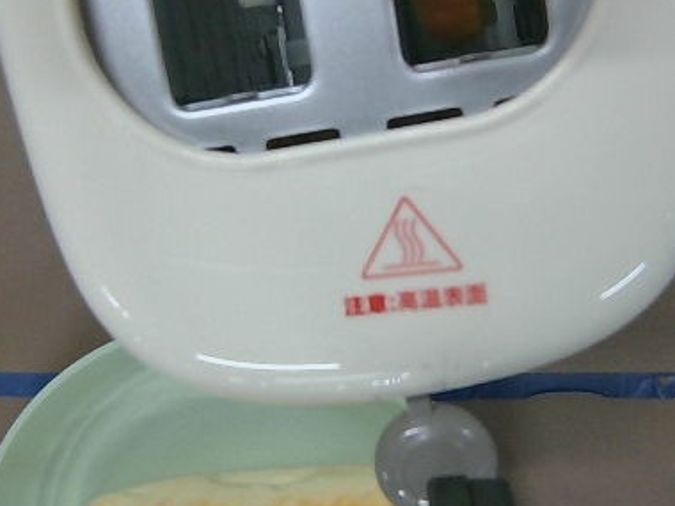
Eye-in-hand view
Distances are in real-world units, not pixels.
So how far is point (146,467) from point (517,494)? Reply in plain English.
Roughly 5.5 in.

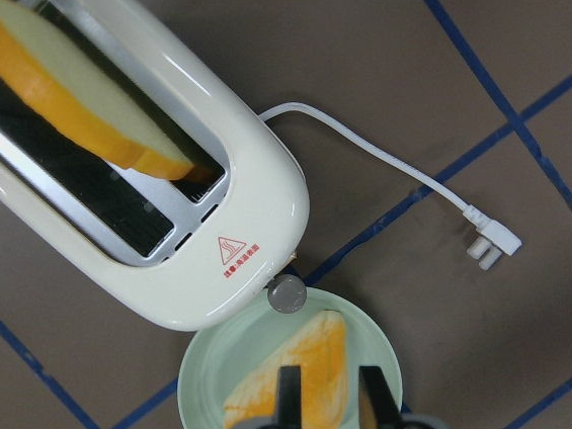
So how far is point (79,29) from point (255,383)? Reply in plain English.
Roughly 11.4 in.

